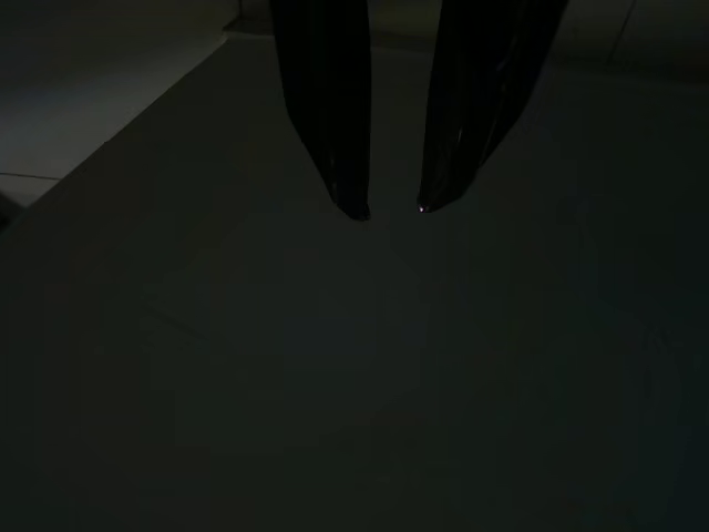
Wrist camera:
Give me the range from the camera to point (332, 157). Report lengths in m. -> Estimated at 0.085 m.
